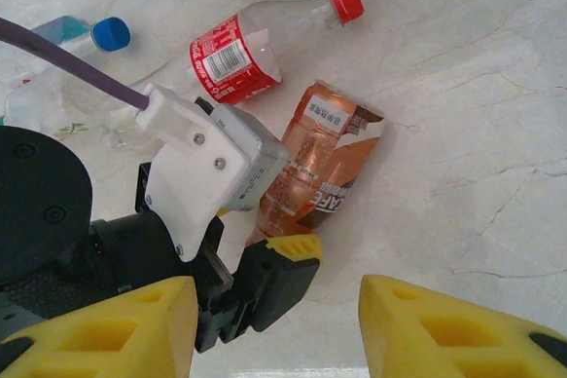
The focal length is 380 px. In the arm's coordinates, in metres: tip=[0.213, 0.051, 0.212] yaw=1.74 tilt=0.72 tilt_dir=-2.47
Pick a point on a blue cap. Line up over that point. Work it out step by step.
Blue cap: pixel (112, 33)
Spot straight below the gripper: (385, 238)
Error right in the picture ≈ -0.238 m
Error up in the picture ≈ 0.191 m
Picture right, in the arm's axes = (cos(yaw), sin(yaw)) = (cos(1.74), sin(1.74)) = (-0.168, 0.986)
Picture up, in the arm's axes = (-sin(yaw), cos(yaw)) = (-0.986, -0.168)
Move = error right × picture right + error up × picture up = -0.238 × (-0.168, 0.986) + 0.191 × (-0.986, -0.168) = (-0.148, -0.267) m
Target = tip + move = (0.213, 0.051) + (-0.148, -0.267) = (0.065, -0.216) m
Distance to move = √((-0.148)² + (-0.267)²) = 0.305 m
Lined up to begin with (within 0.02 m)? 0.305 ≥ 0.02, so no
